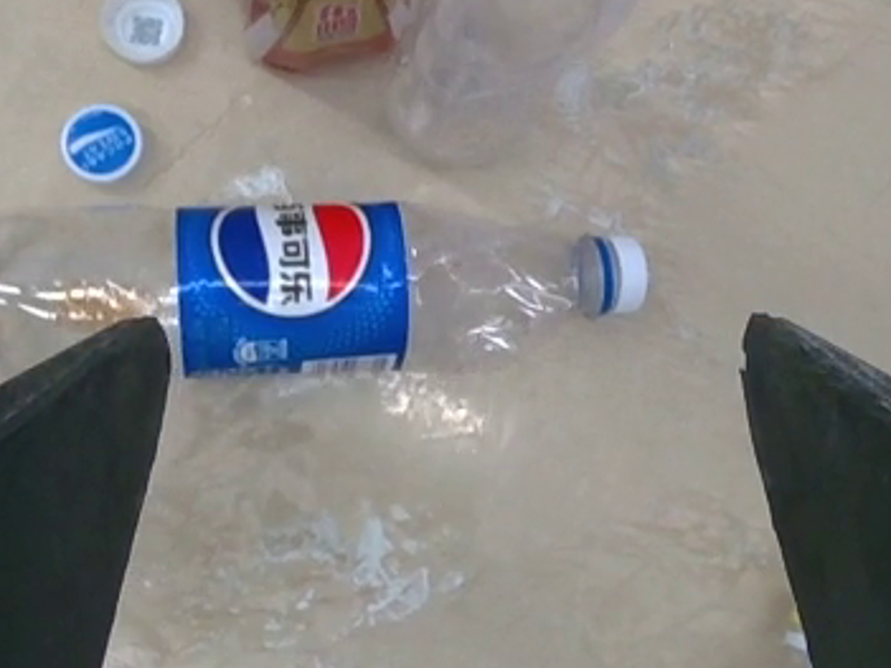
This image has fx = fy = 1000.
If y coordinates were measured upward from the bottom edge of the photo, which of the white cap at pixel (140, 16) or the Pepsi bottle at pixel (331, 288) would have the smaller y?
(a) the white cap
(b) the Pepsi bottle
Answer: b
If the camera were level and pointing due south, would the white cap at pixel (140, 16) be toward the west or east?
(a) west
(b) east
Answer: b
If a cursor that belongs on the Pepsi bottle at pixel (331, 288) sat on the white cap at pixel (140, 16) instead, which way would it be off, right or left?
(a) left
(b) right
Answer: a
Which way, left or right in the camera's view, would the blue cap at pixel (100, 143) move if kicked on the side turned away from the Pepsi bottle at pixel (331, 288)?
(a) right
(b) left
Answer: a
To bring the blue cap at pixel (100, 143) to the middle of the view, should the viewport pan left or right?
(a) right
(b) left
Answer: b
